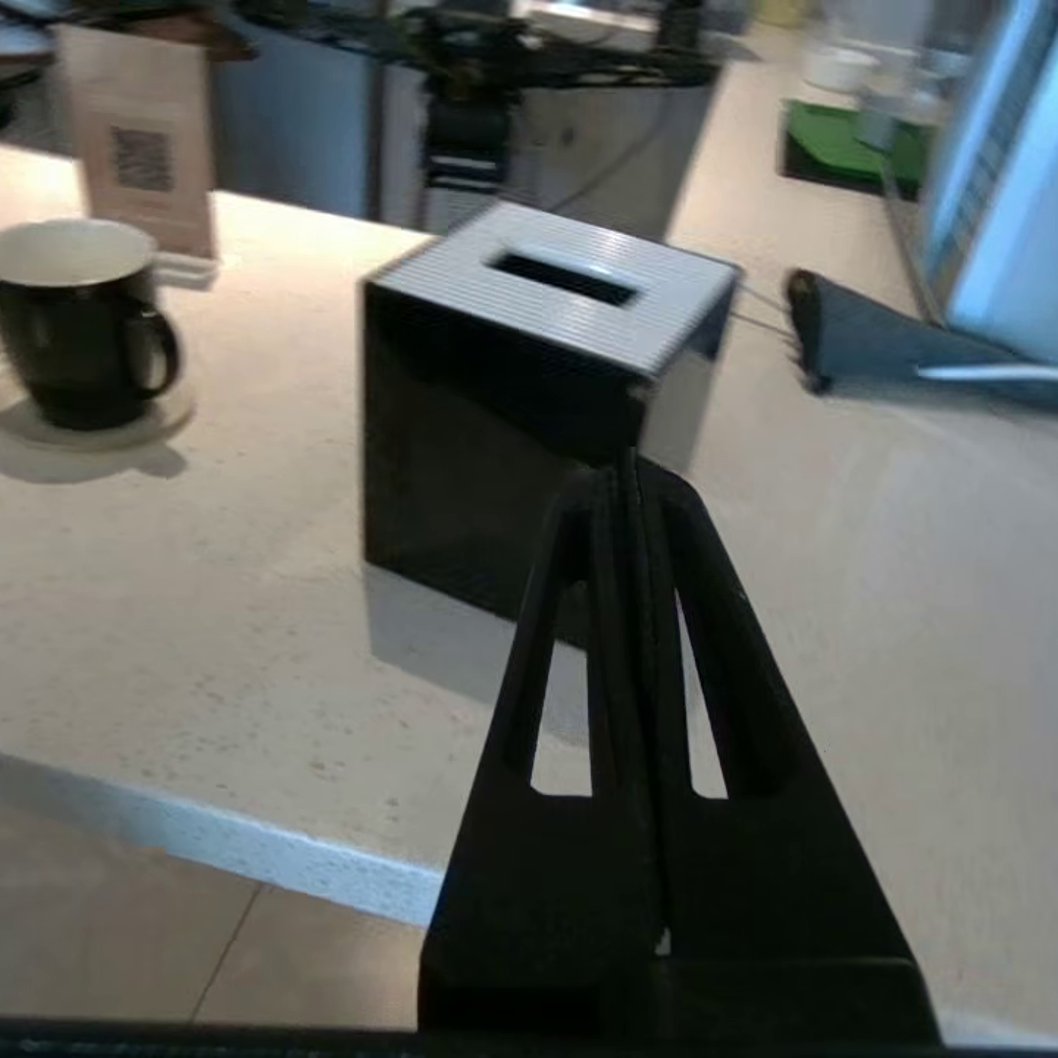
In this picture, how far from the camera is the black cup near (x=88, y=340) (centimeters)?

About 50.0cm.

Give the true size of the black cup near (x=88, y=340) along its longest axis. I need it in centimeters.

It's 11.8cm long.

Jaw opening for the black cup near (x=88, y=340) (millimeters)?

I'd estimate 84mm.

